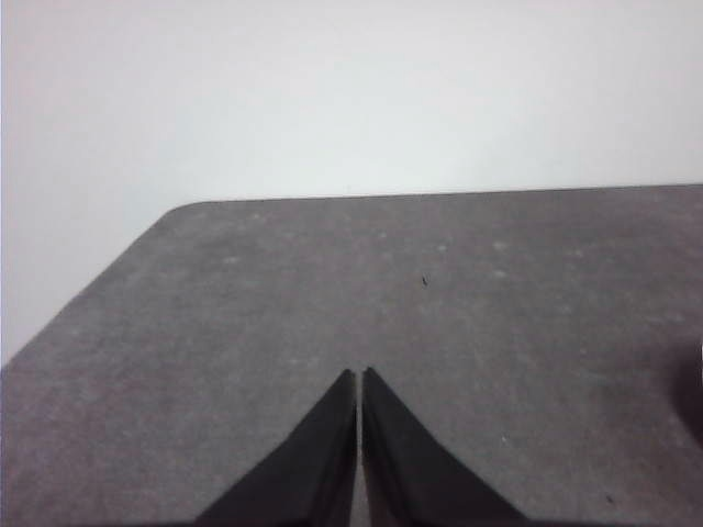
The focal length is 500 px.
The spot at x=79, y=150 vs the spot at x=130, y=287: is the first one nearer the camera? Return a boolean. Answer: False
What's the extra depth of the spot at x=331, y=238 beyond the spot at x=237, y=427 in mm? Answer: About 278 mm
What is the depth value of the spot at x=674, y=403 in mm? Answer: About 327 mm
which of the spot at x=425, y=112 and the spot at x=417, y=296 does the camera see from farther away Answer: The spot at x=425, y=112
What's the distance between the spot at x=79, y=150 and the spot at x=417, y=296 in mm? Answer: About 537 mm
